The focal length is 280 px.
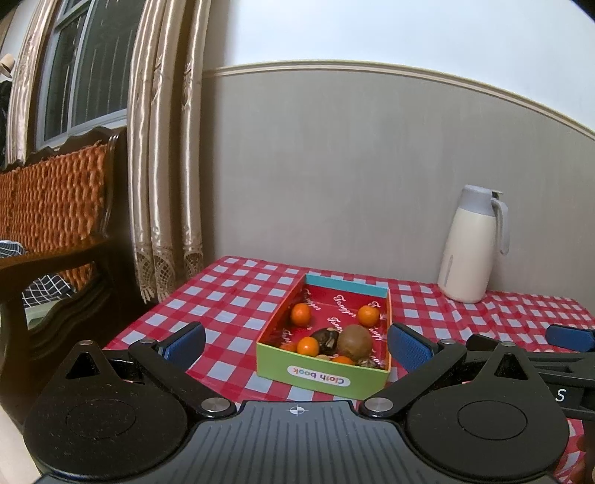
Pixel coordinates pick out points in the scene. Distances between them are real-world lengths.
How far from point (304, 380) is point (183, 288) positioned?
348 millimetres

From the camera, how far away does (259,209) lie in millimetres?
740

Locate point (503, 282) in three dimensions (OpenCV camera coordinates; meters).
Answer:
(0.582, 0.071, 0.625)

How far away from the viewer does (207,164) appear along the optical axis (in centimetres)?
73.5

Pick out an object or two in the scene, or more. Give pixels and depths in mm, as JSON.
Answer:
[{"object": "brown kiwi", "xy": [356, 342], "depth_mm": 359}, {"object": "dark wrinkled fruit", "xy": [326, 341], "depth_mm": 376}, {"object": "shallow cardboard box", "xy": [319, 377], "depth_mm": 305}]

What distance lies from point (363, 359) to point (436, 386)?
11.71 inches

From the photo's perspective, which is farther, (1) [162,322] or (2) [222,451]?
(1) [162,322]

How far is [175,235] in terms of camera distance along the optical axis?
707mm

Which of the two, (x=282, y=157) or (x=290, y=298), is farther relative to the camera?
(x=282, y=157)

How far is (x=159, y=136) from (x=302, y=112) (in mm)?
364

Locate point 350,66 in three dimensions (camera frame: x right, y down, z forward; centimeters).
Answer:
(13.2, -47.5, 56.6)

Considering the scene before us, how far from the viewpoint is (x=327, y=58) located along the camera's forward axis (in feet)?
1.908

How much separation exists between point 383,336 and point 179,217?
0.593m

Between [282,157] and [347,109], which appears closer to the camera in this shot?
[347,109]

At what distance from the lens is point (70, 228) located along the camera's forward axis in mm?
686

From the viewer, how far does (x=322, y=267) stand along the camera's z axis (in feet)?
2.446

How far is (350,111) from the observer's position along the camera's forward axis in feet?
1.988

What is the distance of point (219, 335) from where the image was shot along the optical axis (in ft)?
1.352
